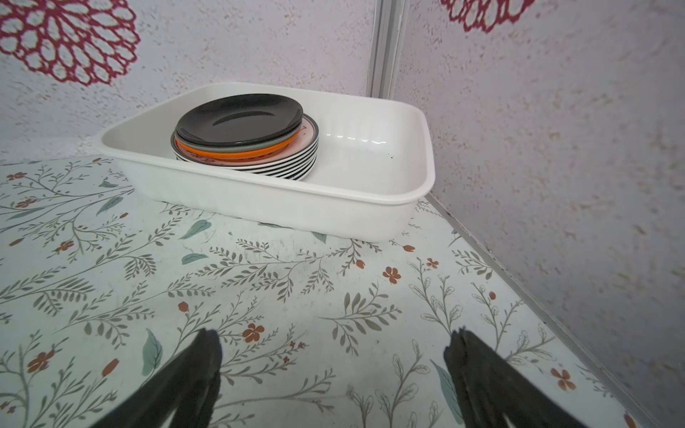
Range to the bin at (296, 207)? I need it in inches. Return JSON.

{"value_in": 8.9}

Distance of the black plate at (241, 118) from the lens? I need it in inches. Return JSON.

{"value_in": 12.6}

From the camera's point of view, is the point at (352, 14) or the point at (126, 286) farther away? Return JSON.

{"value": "point at (352, 14)"}

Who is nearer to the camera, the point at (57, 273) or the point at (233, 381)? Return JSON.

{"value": "point at (233, 381)"}

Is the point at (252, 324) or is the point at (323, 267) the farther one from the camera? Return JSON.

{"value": "point at (323, 267)"}

